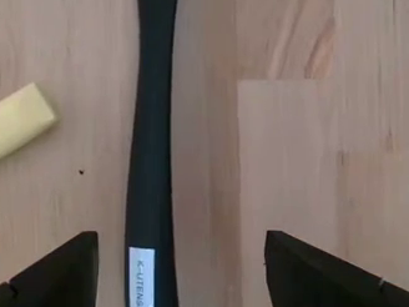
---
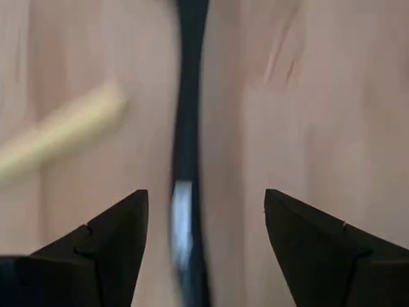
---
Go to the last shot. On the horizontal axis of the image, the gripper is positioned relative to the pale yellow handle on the right.
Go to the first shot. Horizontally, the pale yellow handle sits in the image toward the left.
